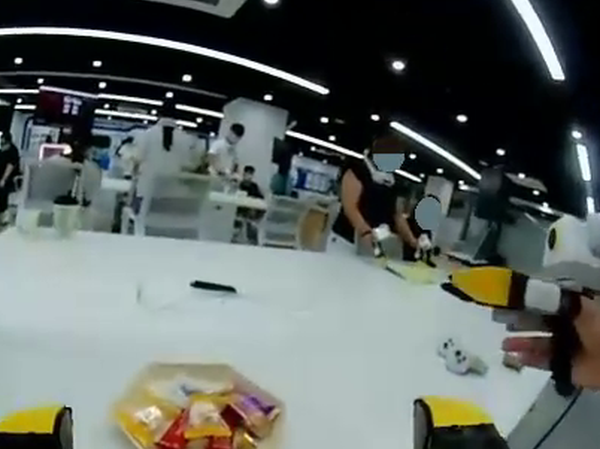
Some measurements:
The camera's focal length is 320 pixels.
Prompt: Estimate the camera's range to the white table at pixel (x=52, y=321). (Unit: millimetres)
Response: Around 406 millimetres

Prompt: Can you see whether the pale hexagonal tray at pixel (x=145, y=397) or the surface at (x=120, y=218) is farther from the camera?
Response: The surface at (x=120, y=218)

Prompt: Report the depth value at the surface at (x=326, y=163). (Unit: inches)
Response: Around 217.8 inches

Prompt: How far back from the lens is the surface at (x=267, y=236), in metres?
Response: Around 3.200 metres

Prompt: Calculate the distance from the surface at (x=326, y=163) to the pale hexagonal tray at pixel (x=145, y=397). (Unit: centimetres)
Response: Around 542.3 centimetres

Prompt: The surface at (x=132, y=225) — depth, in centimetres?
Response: Around 189.0 centimetres

